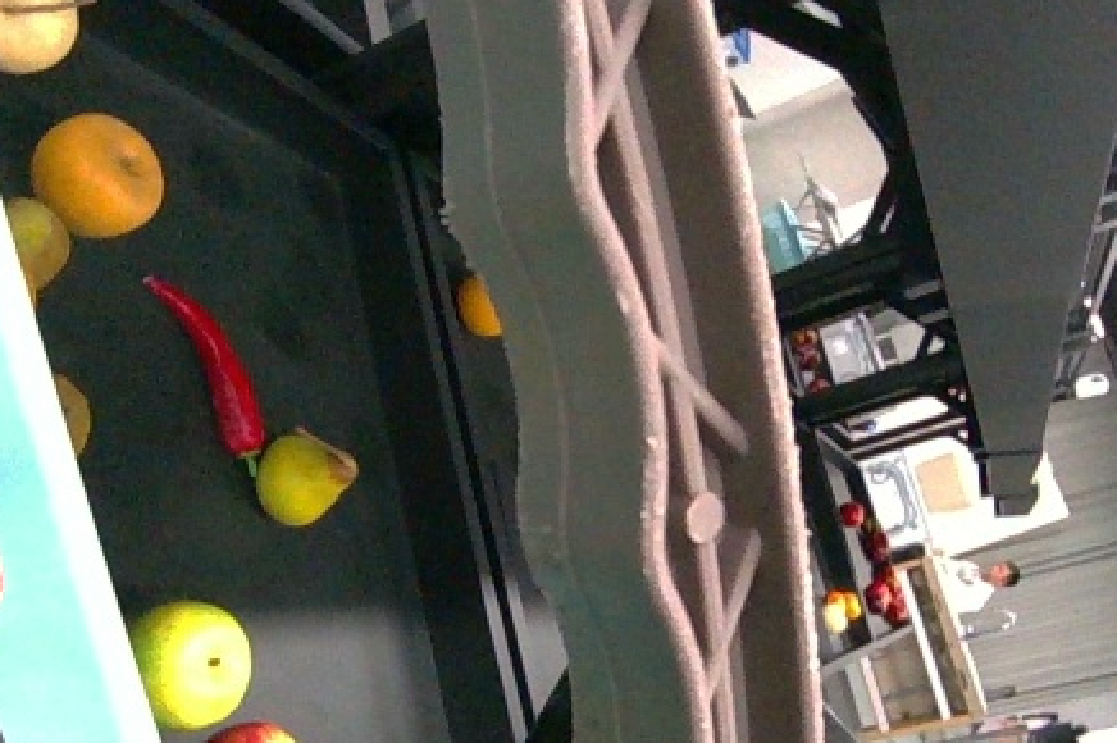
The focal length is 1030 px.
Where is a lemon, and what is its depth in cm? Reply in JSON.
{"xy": [303, 475], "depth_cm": 76.8}
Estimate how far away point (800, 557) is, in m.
0.071
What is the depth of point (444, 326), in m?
1.054
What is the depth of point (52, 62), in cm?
67.4
